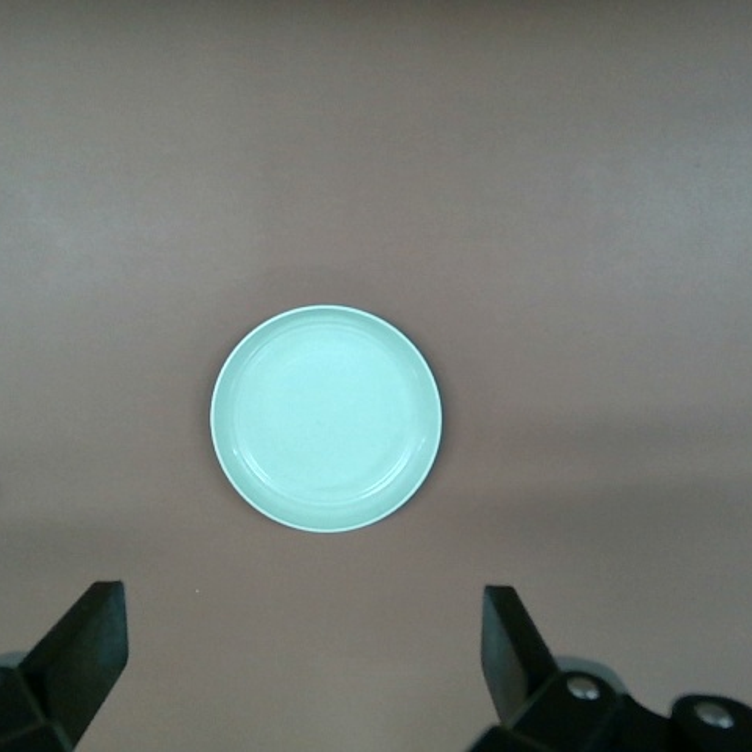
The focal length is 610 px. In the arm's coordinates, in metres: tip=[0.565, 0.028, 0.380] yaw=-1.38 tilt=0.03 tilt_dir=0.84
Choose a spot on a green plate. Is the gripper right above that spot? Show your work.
Green plate: at (326, 419)
Going straight down, the gripper lands at: (341, 406)
Error right in the image: about -0.013 m
Error up in the image: about -0.012 m
Image right, in the arm's axes = (cos(yaw), sin(yaw)) = (cos(-1.38), sin(-1.38)) = (0.190, -0.982)
Image up, in the arm's axes = (-sin(yaw), cos(yaw)) = (0.982, 0.190)
Move = error right * image right + error up * image up = -0.013 * (0.190, -0.982) + (-0.012) * (0.982, 0.190) = (-0.014, 0.010) m
Target = tip + move = (0.565, 0.028) + (-0.014, 0.010) = (0.551, 0.038) m
Distance to move = sqrt((-0.014)^2 + 0.010^2) = 0.017 m
Lined up (within 0.02 m)? 0.017 < 0.02, so yes
